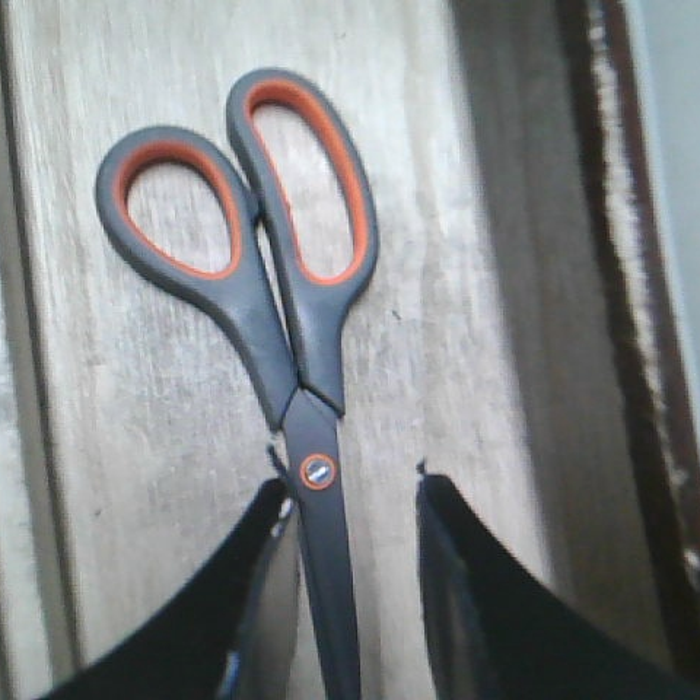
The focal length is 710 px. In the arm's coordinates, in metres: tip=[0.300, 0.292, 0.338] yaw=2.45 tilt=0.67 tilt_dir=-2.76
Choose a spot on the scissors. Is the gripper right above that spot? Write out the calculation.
Scissors: pixel (293, 368)
Spot straight below the gripper: (241, 517)
Offset right in the picture ≈ 0.013 m
Offset up in the picture ≈ 0.043 m
Picture right, in the arm's axes = (cos(yaw), sin(yaw)) = (cos(2.45), sin(2.45)) = (-0.770, 0.638)
Picture up, in the arm's axes = (-sin(yaw), cos(yaw)) = (-0.638, -0.770)
Move = offset right × picture right + offset up × picture up = 0.013 × (-0.770, 0.638) + 0.043 × (-0.638, -0.770) = (-0.037, -0.025) m
Target = tip + move = (0.300, 0.292) + (-0.037, -0.025) = (0.263, 0.267) m
Distance to move = √((-0.037)² + (-0.025)²) = 0.045 m
Lined up (within 0.02 m)? 0.045 ≥ 0.02, so no
